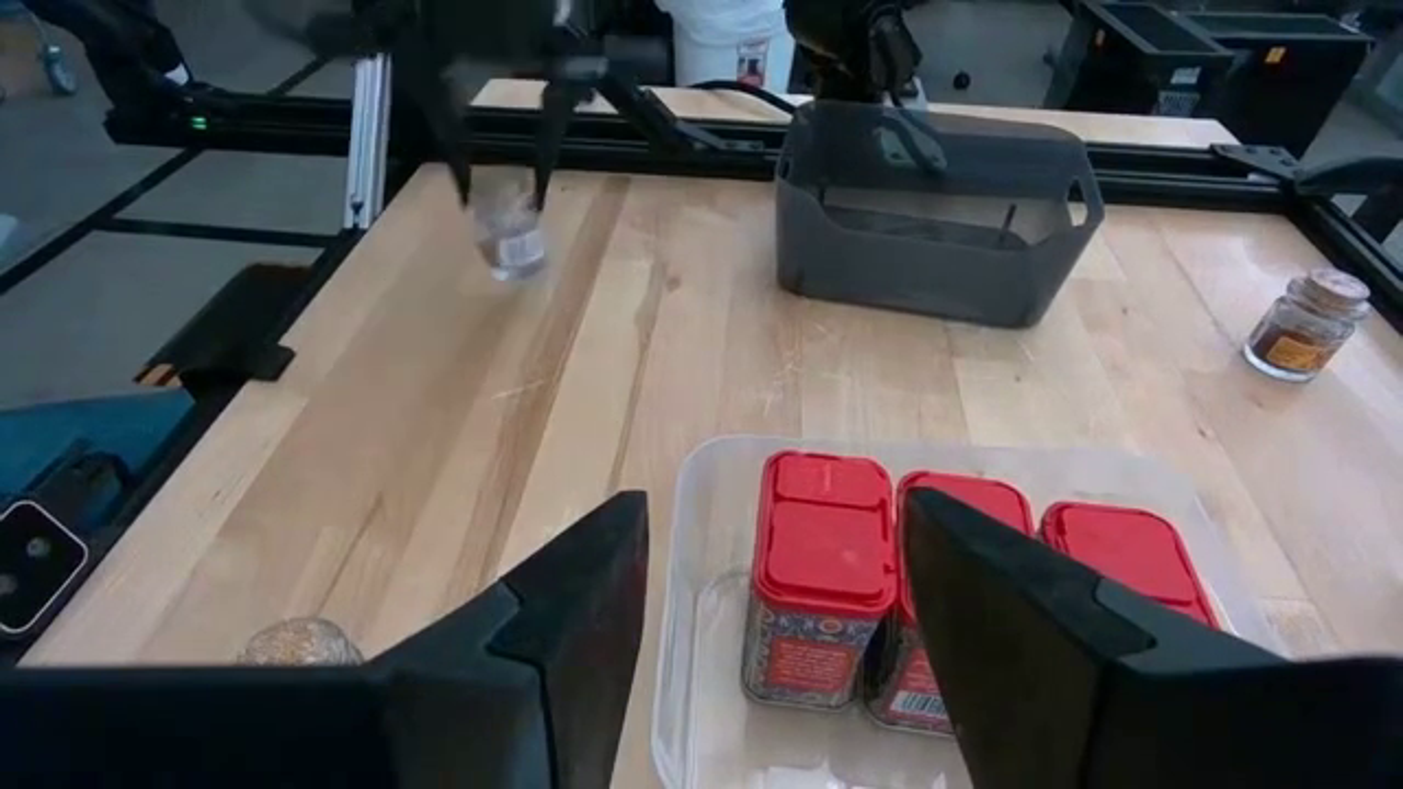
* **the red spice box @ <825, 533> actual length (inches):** 3.8
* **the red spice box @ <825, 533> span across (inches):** 1.8
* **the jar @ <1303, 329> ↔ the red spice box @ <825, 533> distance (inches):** 14.3
